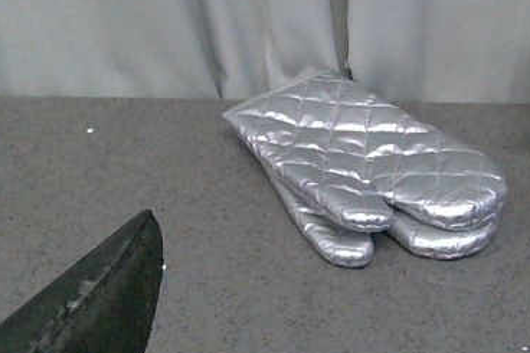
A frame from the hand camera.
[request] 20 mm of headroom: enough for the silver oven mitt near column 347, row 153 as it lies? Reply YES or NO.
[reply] NO
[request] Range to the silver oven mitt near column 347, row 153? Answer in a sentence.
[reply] Measured from the camera, the silver oven mitt near column 347, row 153 is 545 mm away.
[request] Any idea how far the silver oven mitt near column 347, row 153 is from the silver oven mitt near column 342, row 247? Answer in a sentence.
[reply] Between the silver oven mitt near column 347, row 153 and the silver oven mitt near column 342, row 247, the distance is 109 mm.
